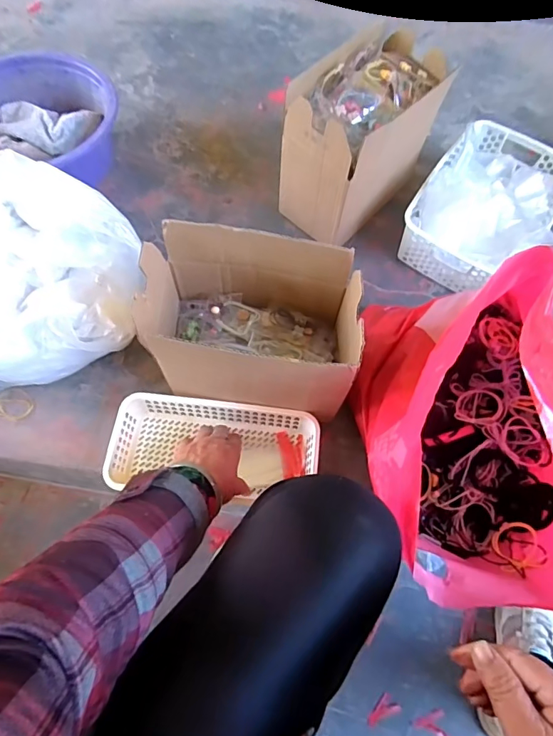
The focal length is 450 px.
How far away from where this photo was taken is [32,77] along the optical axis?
0.849m

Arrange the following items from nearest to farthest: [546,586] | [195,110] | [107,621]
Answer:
[107,621], [546,586], [195,110]

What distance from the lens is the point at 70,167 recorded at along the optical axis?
723 millimetres

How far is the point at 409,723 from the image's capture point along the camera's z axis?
66.7 cm

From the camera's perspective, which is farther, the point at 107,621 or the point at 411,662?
the point at 411,662

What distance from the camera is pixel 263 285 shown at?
23.54 inches

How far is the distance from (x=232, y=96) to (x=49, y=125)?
37.1 centimetres

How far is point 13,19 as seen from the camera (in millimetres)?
1021

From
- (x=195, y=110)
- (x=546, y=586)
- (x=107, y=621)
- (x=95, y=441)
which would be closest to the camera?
(x=107, y=621)

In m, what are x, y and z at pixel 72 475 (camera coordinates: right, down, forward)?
(-0.287, 0.151, 0.640)

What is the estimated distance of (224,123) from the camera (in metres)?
0.903

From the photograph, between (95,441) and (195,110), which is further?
(195,110)

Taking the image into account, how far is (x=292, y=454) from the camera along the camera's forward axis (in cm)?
62.8

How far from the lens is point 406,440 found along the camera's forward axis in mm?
420

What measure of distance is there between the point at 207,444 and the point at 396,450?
9.03 inches

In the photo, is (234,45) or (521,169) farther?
(234,45)

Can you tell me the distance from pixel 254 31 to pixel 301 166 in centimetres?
57.6

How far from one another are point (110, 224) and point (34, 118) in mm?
302

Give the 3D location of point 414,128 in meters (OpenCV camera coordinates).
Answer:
(0.206, -0.359, 0.680)

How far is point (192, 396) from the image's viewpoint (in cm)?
62.2

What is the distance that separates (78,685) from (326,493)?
0.217 metres

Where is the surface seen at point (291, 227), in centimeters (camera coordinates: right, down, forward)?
(2.6, -24.7, 79.7)

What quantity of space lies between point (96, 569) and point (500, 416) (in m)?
0.463
